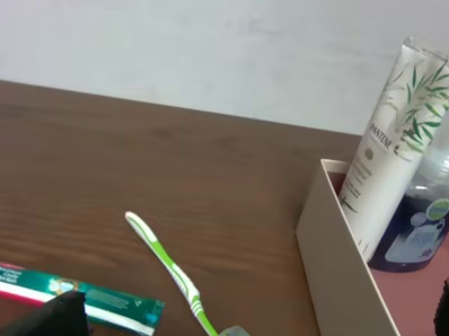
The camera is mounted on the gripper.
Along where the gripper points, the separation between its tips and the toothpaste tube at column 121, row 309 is 12.1 cm.
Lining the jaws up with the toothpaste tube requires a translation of 9.5 cm to the left and 12.5 cm down.
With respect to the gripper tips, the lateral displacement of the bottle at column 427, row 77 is 11.9 cm to the right.
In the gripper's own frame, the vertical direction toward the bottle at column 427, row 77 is up.
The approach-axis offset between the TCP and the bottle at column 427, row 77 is 18.7 cm.
